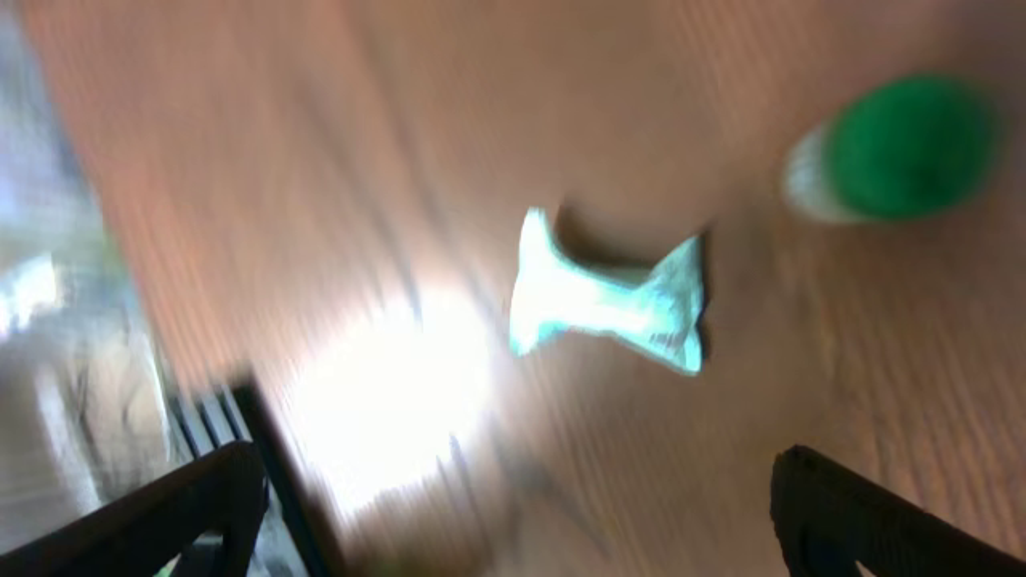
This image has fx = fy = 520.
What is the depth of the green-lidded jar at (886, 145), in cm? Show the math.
Actual size ≈ 6.3 cm
Edge pixels: (866, 94), (914, 216)
Apparent size = √((914 − 866)² + (216 − 94)²) = 131 px
Distance from the camera = focal length × actual size ÷ apparent size = 520 × 6.3 ÷ 131 = 25.0 cm
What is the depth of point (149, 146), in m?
0.40
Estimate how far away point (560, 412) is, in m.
0.36
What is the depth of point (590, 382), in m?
0.35
